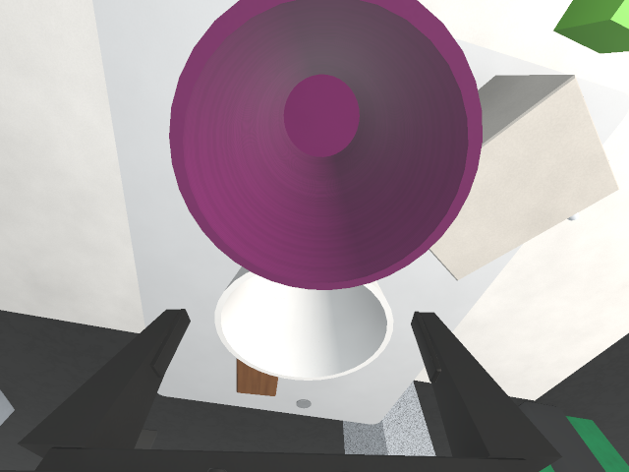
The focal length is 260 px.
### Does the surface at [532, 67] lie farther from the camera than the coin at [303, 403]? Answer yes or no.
no

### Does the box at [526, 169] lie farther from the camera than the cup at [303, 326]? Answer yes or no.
no

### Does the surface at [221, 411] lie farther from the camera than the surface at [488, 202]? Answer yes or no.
yes

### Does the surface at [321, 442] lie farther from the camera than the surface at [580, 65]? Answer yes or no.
yes

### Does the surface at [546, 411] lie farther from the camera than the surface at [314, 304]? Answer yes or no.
yes

